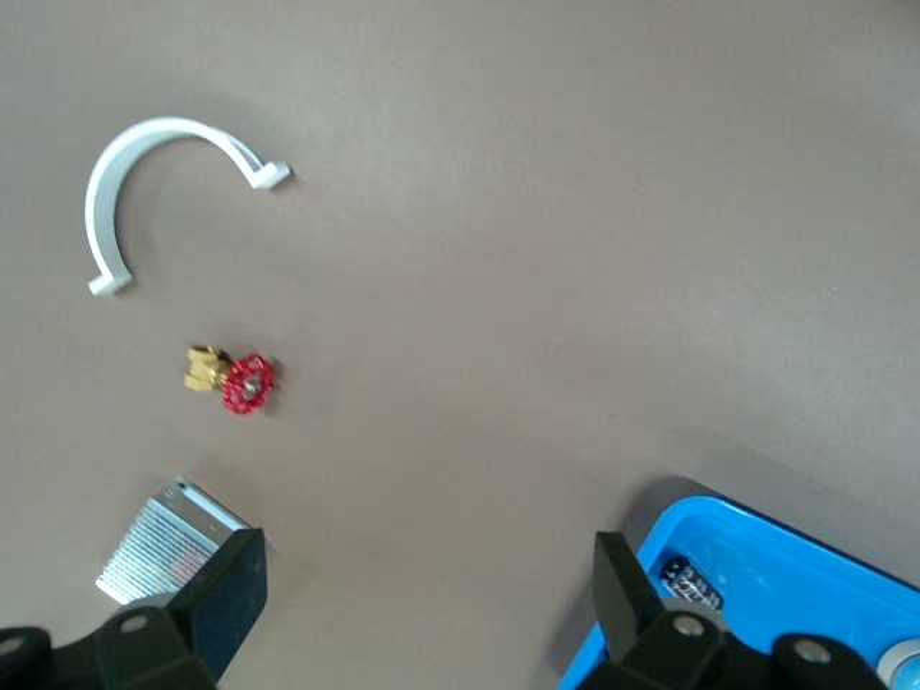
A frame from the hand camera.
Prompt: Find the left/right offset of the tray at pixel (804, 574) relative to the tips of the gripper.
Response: 29.6 cm to the right

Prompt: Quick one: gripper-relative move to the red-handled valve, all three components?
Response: 17.3 cm to the left, 1.1 cm up, 28.6 cm forward

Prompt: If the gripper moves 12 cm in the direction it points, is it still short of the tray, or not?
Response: yes

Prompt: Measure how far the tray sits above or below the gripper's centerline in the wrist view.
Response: 15.1 cm down

